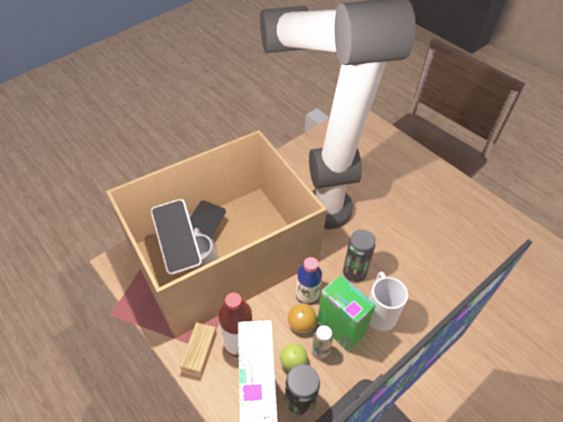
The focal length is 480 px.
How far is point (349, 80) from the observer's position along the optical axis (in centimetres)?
87.9

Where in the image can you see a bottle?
(322, 343)

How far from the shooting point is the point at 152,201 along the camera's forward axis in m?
1.179

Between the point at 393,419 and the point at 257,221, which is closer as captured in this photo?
the point at 393,419

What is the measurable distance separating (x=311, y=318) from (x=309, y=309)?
0.021m

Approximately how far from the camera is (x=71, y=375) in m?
1.948

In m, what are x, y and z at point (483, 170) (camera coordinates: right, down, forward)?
(1.140, -0.231, 2.698)

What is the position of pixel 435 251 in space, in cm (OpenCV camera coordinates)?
(40.5, 10.6, 125.9)

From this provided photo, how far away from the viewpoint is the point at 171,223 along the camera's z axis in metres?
1.056

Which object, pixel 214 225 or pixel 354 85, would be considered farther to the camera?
pixel 214 225

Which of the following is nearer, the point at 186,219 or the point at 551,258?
the point at 186,219

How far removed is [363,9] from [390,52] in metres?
0.082

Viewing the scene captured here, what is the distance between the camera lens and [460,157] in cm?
210.8

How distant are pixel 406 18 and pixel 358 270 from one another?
23.18 inches

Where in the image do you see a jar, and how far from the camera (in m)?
(359,255), 1.096 m

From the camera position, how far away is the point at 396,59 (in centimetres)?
82.4

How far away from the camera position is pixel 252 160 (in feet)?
4.179

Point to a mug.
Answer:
(389, 297)

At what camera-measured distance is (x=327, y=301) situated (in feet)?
3.331

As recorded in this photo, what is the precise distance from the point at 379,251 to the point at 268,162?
0.374 meters
